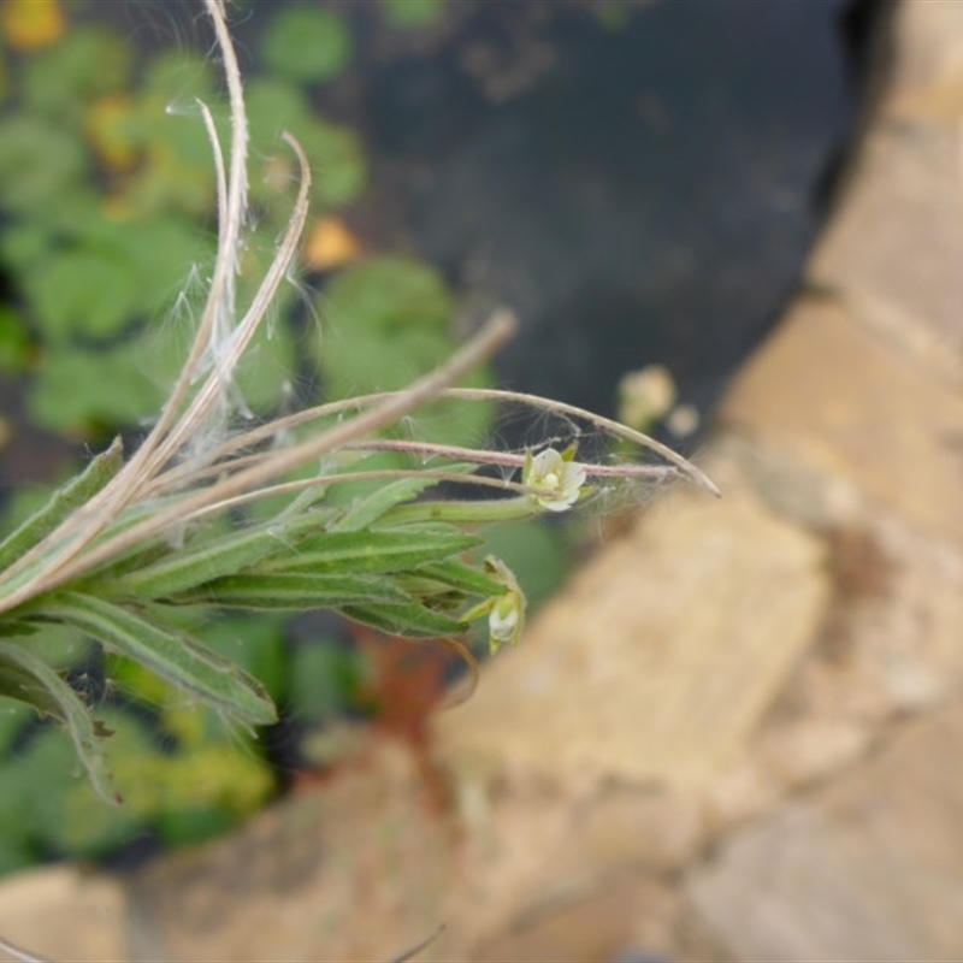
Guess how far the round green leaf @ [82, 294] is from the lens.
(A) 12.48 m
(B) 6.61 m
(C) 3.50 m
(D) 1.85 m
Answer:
D
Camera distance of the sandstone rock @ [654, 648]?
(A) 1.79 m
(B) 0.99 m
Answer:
A
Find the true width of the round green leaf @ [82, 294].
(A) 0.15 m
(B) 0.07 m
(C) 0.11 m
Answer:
C
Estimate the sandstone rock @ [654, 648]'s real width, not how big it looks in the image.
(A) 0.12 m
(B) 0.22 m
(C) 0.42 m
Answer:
B
